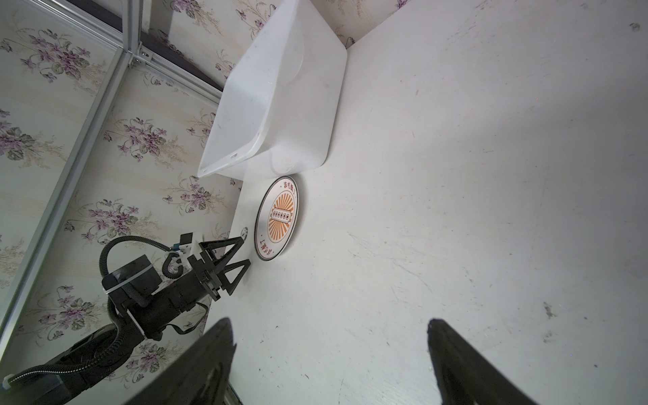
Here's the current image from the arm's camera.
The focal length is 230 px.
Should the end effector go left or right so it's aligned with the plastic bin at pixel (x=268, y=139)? Left.
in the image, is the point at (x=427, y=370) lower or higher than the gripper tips Lower.
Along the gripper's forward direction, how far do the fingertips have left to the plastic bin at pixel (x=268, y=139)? Roughly 0.290 metres.
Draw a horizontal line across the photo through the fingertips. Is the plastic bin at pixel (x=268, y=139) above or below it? Above.
